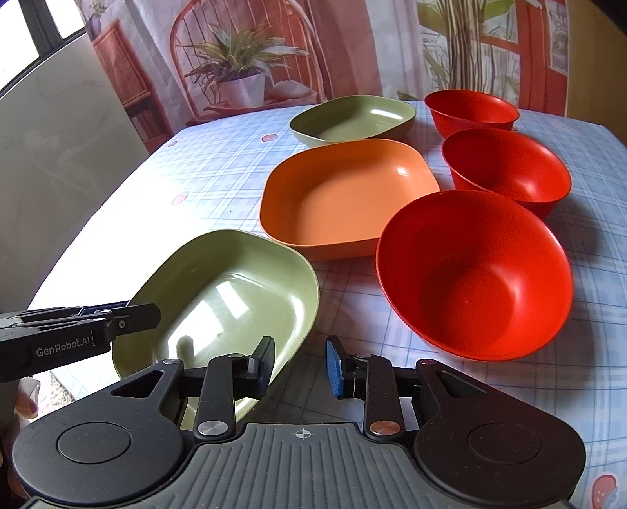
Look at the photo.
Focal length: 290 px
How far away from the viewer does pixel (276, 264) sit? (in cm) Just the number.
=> 18.7
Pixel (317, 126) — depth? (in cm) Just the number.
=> 38.0
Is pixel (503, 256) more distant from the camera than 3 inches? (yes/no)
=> yes
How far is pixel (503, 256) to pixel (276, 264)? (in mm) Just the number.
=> 157
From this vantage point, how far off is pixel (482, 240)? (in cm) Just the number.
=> 17.6
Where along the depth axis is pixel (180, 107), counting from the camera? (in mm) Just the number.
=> 738
